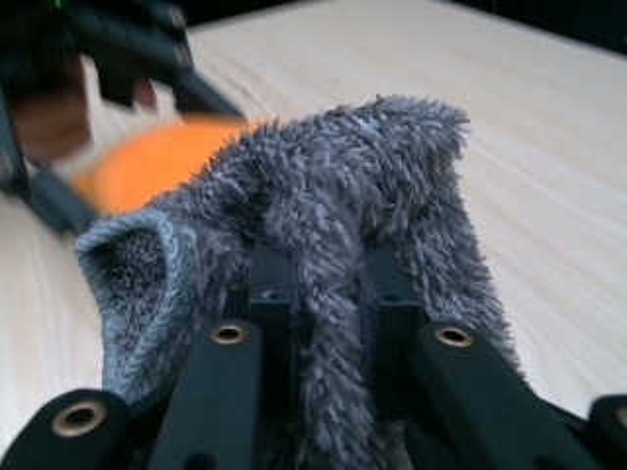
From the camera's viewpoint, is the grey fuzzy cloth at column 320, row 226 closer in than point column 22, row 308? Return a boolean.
true
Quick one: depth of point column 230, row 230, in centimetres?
The camera is 9.3 centimetres from point column 230, row 230.
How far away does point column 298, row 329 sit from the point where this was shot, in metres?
It's about 0.077 metres away.
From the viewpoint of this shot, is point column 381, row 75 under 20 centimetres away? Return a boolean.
false
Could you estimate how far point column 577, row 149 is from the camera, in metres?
I'd say 0.331 metres.
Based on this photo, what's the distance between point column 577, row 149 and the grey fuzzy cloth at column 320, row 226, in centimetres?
Roughly 32.0 centimetres.
